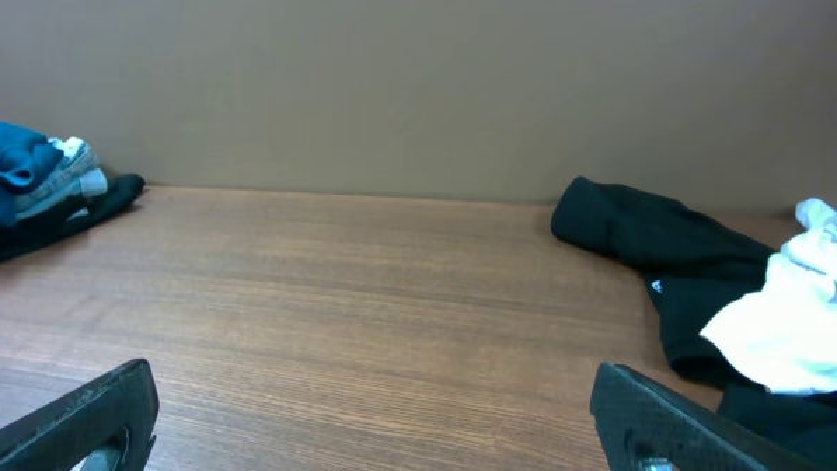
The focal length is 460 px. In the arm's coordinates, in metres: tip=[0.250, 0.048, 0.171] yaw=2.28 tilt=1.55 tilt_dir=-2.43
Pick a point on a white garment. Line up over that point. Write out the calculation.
White garment: at (773, 330)
Going straight down, the gripper lands: below the picture
Error right in the picture: about 0.244 m
Error up in the picture: about 0.160 m
Picture right, in the arm's axes = (cos(yaw), sin(yaw)) = (cos(2.28), sin(2.28)) = (-0.651, 0.759)
Picture up, in the arm's axes = (-sin(yaw), cos(yaw)) = (-0.759, -0.651)
Move = error right * picture right + error up * picture up = 0.244 * (-0.651, 0.759) + 0.160 * (-0.759, -0.651) = (-0.280, 0.081) m
New position = tip + move = (0.250, 0.048) + (-0.280, 0.081) = (-0.030, 0.129) m
Distance to move = sqrt((-0.280)^2 + 0.081^2) = 0.291 m
Lined up before moving (within 0.02 m)? 0.291 >= 0.02, so no
